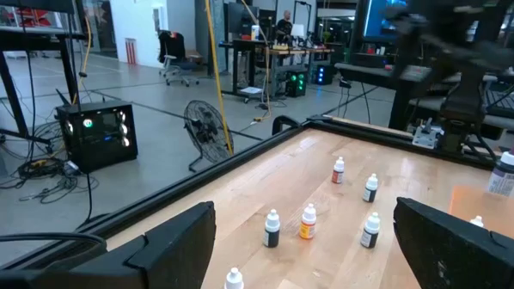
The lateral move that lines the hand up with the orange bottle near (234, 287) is 50 mm to the left.
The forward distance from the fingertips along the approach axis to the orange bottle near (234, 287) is 100 mm.
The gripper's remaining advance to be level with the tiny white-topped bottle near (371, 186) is 320 mm.
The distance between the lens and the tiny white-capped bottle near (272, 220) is 340 mm.
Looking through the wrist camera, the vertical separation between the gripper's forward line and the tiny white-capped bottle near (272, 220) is 132 mm down.
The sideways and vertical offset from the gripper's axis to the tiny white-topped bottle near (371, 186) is 144 mm to the right and 145 mm down.
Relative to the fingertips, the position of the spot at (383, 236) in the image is lower.
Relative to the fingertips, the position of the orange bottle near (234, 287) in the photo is lower.
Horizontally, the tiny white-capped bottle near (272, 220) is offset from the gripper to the left.
